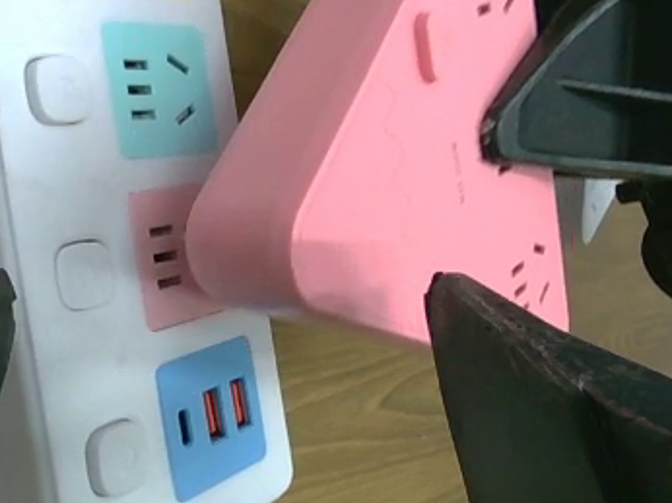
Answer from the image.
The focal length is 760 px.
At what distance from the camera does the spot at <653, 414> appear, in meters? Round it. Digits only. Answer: 0.08
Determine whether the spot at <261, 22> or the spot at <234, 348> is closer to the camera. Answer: spot at <234, 348>
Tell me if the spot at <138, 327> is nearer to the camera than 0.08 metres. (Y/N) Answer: N
